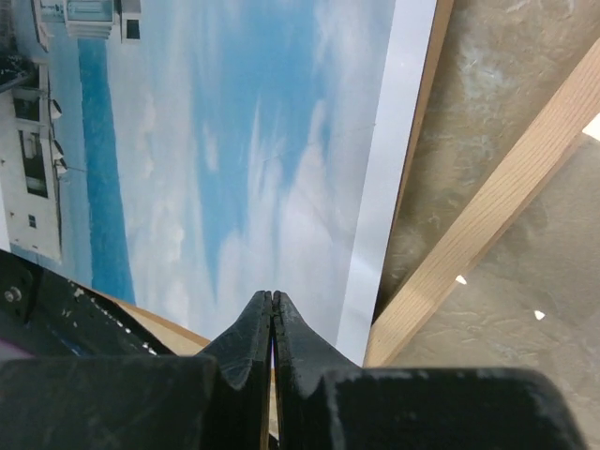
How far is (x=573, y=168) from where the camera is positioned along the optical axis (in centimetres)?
15.9

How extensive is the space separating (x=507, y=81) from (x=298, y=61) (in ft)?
0.279

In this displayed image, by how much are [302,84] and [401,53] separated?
0.146 feet

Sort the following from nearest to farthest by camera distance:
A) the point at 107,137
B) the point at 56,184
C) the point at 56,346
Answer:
the point at 107,137
the point at 56,184
the point at 56,346

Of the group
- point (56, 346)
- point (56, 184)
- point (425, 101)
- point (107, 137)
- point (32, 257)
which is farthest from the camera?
point (56, 346)

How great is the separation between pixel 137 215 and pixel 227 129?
0.089m

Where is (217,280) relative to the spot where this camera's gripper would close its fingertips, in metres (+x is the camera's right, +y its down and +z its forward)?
(-0.040, 0.005, 0.094)

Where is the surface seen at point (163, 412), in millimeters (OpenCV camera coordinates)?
(-10, 14, 30)

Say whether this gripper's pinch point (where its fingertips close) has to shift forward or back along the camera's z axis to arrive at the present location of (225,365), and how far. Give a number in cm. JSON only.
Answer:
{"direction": "back", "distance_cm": 7.0}

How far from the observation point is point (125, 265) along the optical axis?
26.9 centimetres

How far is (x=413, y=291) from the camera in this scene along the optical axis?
18.3cm

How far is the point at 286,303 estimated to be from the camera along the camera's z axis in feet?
0.417

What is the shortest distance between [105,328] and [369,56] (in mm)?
271

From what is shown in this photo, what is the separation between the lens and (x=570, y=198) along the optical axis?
0.162 meters

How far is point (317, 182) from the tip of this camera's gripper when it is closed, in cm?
7.2

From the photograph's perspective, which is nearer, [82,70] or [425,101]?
[425,101]

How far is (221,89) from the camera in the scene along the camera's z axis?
0.660 ft

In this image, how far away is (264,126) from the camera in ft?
0.651

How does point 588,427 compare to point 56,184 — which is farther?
point 56,184

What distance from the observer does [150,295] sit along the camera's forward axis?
269mm

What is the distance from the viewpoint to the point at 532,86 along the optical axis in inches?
6.14

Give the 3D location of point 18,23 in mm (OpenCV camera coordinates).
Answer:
(-172, -123, 239)

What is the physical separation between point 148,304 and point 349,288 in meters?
0.147

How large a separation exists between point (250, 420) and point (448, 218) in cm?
15.3

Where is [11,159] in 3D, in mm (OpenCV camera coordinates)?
(-206, -47, 277)

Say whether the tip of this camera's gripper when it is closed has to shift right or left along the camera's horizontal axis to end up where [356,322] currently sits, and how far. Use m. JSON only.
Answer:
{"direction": "right", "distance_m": 0.039}

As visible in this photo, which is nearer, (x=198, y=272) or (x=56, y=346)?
(x=198, y=272)
